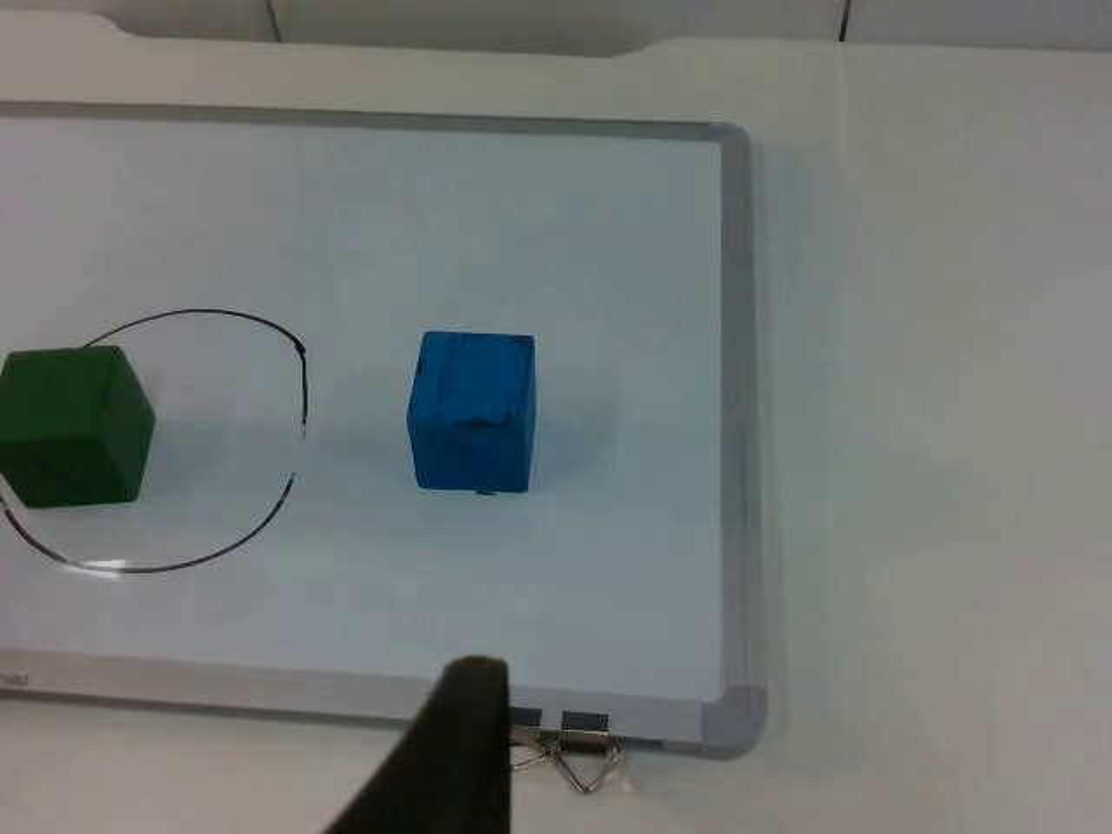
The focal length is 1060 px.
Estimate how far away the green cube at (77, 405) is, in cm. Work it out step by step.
Actual size ≈ 6.6 cm
Endpoints: (77, 350), (77, 504)
Apparent size = 504 - 350 = 154 px
Distance = focal length · actual size / apparent size = 1060 · 6.6 / 154 = 45.4 cm
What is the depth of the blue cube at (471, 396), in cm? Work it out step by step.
Actual size ≈ 6.6 cm
Endpoints: (467, 489), (475, 335)
Apparent size = √((475 - 467)² + (489 - 335)²) = 154 px
Distance = focal length · actual size / apparent size = 1060 · 6.6 / 154 = 45.4 cm
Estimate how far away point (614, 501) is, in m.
0.456
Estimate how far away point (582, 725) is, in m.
0.389
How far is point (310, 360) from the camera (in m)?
0.517
